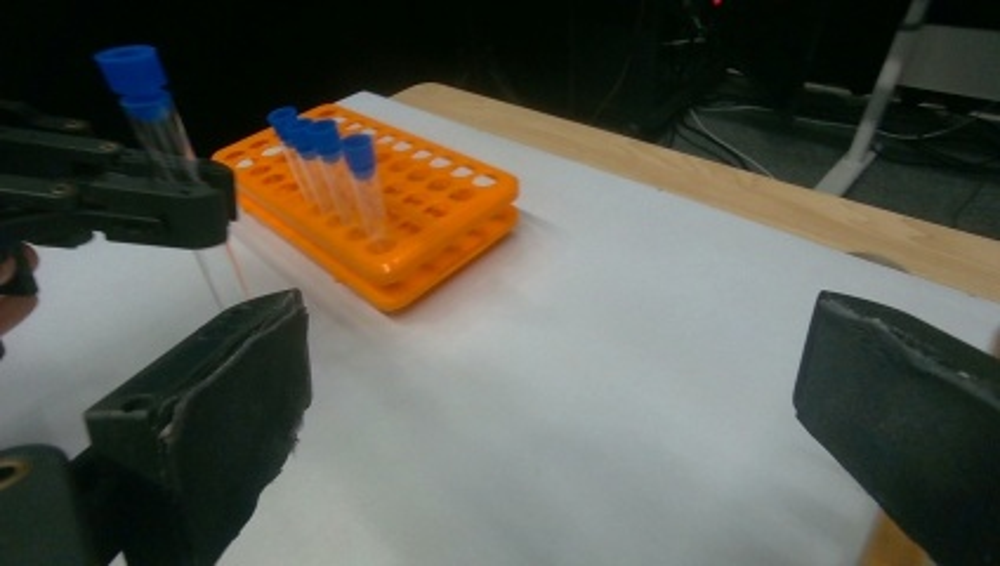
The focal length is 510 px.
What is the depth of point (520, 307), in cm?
32.2
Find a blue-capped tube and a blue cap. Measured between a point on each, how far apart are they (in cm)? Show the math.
Blue-capped tube: at (359, 145), depth ≈ 26.1 cm
Blue cap: at (130, 62), depth ≈ 15.5 cm
Gap in the image plane ≈ 4.2 cm
Depth gap = 26.1 − 15.5 = 10.6 cm
Distance = √(gap in the image plane² + depth gap²) = √(4.2² + 10.6²) = 11.4 cm
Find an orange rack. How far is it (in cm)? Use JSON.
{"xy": [449, 194], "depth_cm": 34.0}
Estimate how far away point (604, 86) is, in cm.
150.2
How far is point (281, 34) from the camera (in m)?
1.090
